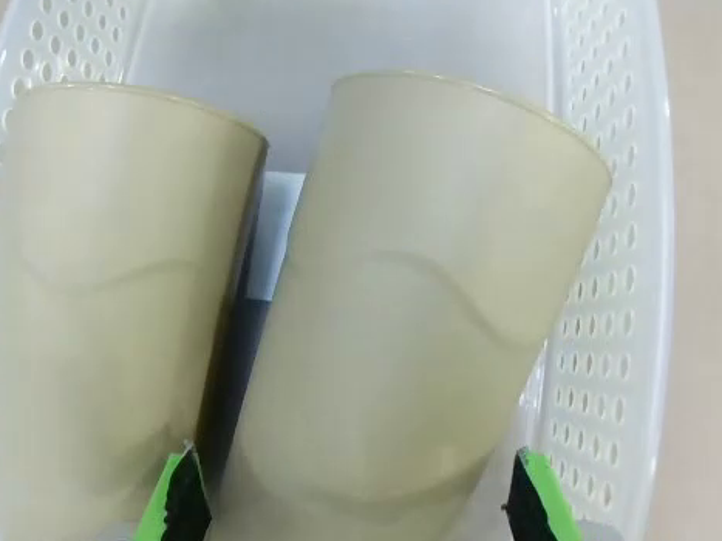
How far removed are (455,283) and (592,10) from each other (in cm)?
13.6

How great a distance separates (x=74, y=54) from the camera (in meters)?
0.190

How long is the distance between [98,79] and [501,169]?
6.93 inches

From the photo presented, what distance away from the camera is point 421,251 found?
12.2cm

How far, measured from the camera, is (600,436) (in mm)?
145

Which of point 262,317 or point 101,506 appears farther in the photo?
point 262,317

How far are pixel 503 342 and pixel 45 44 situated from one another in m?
0.184

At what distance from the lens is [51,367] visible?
0.425 feet

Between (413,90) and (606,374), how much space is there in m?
0.096

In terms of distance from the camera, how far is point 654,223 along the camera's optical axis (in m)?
0.131

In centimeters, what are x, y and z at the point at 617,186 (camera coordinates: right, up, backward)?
(7.7, 2.6, -15.7)

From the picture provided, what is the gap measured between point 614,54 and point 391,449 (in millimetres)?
140

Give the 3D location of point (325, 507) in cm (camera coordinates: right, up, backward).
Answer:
(-0.9, -5.8, -12.9)

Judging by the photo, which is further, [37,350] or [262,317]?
[262,317]

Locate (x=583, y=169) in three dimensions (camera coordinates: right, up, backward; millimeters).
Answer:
(53, 25, -126)

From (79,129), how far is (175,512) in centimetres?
9.4

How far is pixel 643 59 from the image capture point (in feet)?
0.452

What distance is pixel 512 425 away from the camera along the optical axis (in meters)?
0.201

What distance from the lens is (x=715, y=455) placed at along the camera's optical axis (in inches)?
7.52

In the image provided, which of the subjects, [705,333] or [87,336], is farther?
[705,333]

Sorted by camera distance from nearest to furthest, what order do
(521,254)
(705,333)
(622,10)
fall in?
(521,254) → (622,10) → (705,333)

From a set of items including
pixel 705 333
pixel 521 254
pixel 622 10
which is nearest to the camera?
pixel 521 254

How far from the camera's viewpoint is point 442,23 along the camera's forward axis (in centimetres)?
23.4
